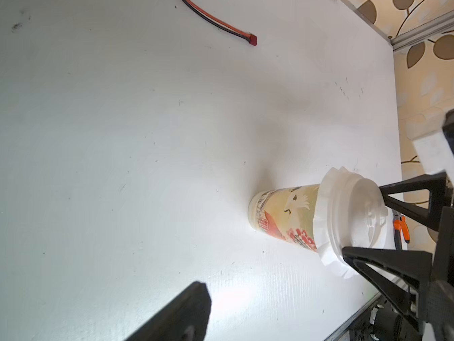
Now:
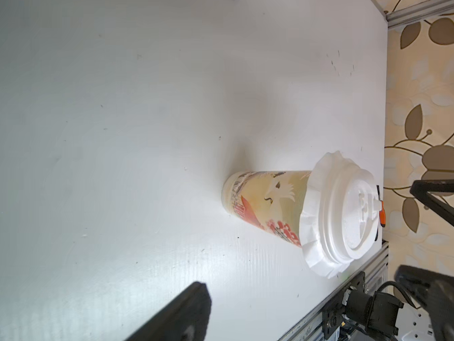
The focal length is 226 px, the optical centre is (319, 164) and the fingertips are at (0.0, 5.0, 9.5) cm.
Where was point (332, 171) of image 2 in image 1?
[337, 181]
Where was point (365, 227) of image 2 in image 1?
[374, 232]
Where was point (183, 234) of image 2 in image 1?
[216, 248]
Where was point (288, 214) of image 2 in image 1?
[304, 221]
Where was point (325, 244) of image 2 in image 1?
[337, 245]
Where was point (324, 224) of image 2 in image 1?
[333, 226]
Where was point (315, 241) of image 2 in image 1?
[328, 243]
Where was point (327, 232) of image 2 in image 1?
[336, 233]
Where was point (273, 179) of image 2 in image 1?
[291, 193]
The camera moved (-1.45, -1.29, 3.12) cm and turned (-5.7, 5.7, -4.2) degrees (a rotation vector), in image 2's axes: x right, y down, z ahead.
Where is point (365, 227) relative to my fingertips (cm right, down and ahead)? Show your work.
In image 1: (374, 232)
Lens distortion: small
Corrected for the turn = (374, 232) rotated by (5.7, -5.7, 4.2) degrees = (346, 210)
Parallax in x = 346 - 365 = -19 px
Pixels from centre = 346 - 319 = 27 px
Depth = (focal length · move right - pixels from centre · move ahead) / parallax = (226 · (-1.45) - 27 · 3.12) / (-19) = (-327.7 - 84.24) / (-19) = -411.94 / (-19) = 21.7 cm
Right of the camera ≈ 4.5 cm
Down from the camera ≈ 5.7 cm
Offset = (right, down, depth) - fingertips = (4.5, 5.7, 21.7) - (0.0, 5.0, 9.5) = (4.5, 0.7, 12.2) cm
Would closing now pinch that exact spot? no
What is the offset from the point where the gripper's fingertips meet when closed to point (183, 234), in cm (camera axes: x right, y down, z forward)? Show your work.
In image 1: (216, 248)
Lens distortion: small, but non-square pixels can throw off triangulation
Depth by eye ≈ 25.9 cm
Right of the camera ≈ -15.6 cm
Down from the camera ≈ 7.6 cm
Offset = (right, down, depth) - fingertips = (-15.6, 7.6, 25.9) - (0.0, 5.0, 9.5) = (-15.6, 2.6, 16.4) cm
Would closing now pinch that exact spot? no
